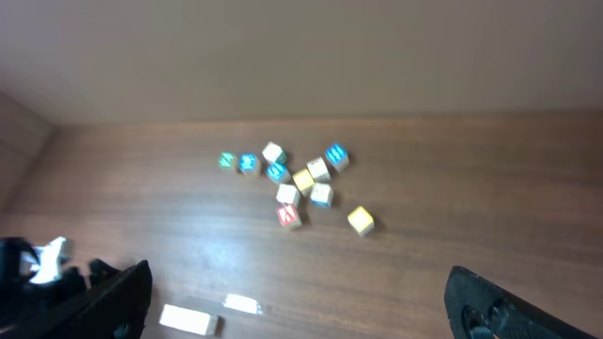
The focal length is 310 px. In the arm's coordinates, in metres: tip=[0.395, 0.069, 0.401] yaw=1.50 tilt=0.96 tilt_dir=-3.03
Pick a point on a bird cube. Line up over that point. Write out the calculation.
Bird cube: pixel (359, 217)
Where the gripper would land: (369, 326)
Error right in the image ~ 0.002 m
Error up in the image ~ 0.157 m
Image right, in the arm's axes = (cos(yaw), sin(yaw)) = (cos(1.50), sin(1.50)) = (0.071, 0.997)
Image up, in the arm's axes = (-sin(yaw), cos(yaw)) = (-0.997, 0.071)
Move = error right * image right + error up * image up = 0.002 * (0.071, 0.997) + 0.157 * (-0.997, 0.071) = (-0.156, 0.013) m
Goal = tip + move = (0.395, 0.069) + (-0.156, 0.013) = (0.239, 0.082) m
Distance to move = sqrt((-0.156)**2 + 0.013**2) = 0.157 m
Already lined up (within 0.02 m)? 0.157 >= 0.02, so no
